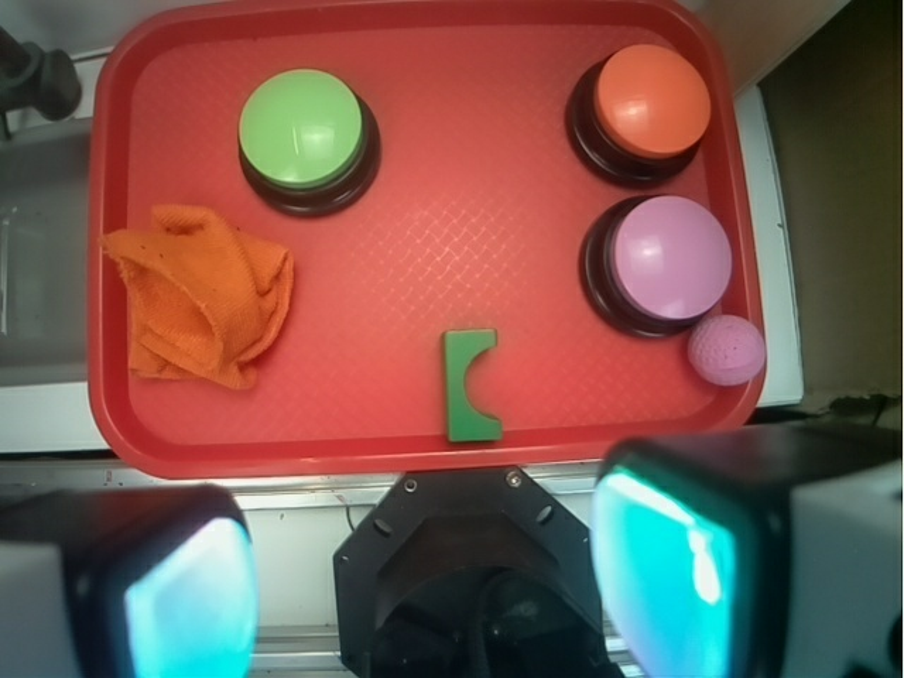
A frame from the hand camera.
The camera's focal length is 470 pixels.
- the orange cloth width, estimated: 8.6 cm
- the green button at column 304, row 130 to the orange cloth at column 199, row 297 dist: 11.1 cm
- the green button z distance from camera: 25.6 cm
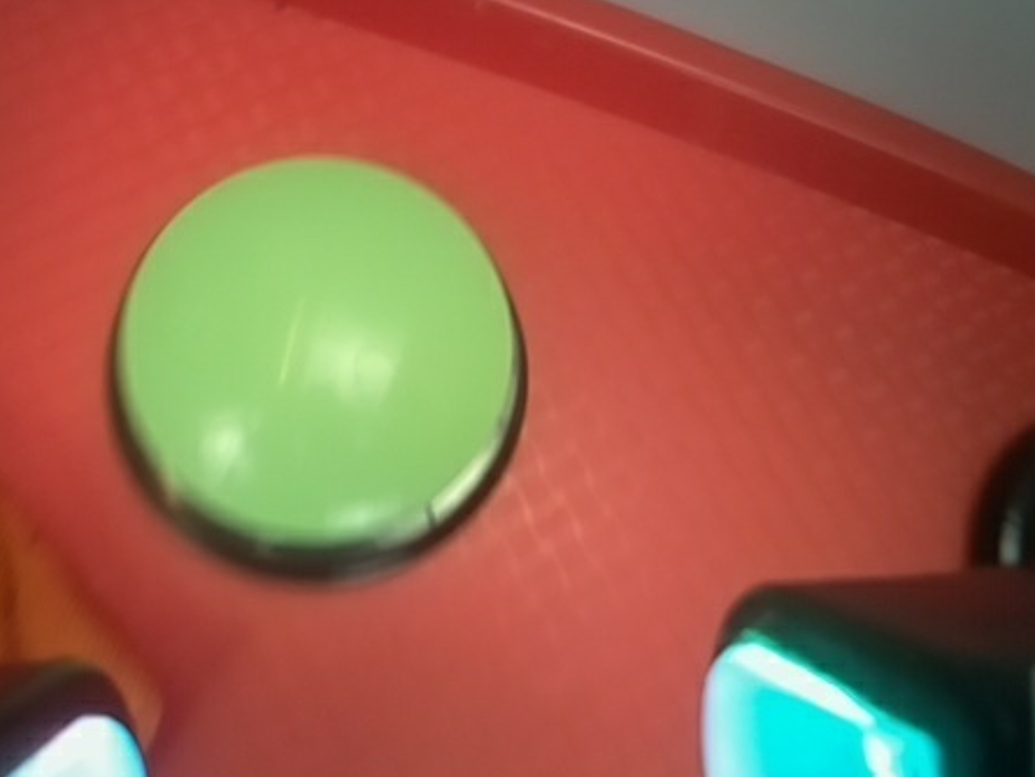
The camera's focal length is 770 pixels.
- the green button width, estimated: 7.4 cm
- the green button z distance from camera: 13.6 cm
